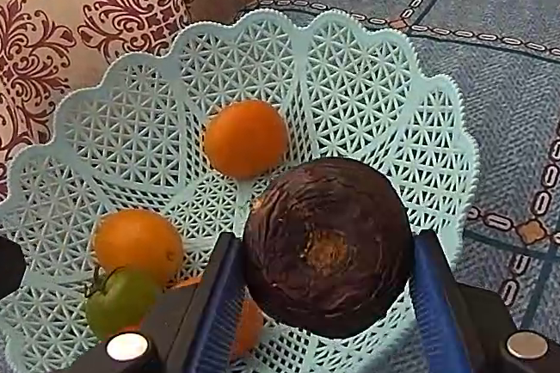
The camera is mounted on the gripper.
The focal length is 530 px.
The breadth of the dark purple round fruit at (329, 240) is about 1.5 inches.
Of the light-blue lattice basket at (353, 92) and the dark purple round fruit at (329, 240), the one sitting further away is the light-blue lattice basket.
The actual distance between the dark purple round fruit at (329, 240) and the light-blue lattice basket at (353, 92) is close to 6.2 inches.
